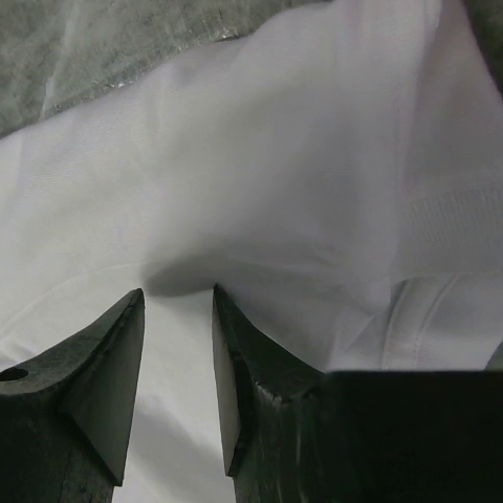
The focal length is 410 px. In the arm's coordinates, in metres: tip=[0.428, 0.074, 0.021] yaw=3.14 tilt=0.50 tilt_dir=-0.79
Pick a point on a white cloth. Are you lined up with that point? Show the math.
White cloth: at (316, 165)
Where the gripper would land: (182, 293)
Gap right in the picture ≈ 0.041 m
Gap up in the picture ≈ 0.056 m
Picture right, in the arm's axes = (cos(yaw), sin(yaw)) = (cos(3.14), sin(3.14)) = (-1.000, 0.002)
Picture up, in the arm's axes = (-sin(yaw), cos(yaw)) = (-0.002, -1.000)
Move = gap right * picture right + gap up * picture up = 0.041 * (-1.000, 0.002) + 0.056 * (-0.002, -1.000) = (-0.041, -0.056) m
Goal = tip + move = (0.428, 0.074) + (-0.041, -0.056) = (0.387, 0.018) m
Distance to move = sqrt((-0.041)^2 + (-0.056)^2) = 0.069 m
Lined up (within 0.02 m)? 0.069 >= 0.02, so no
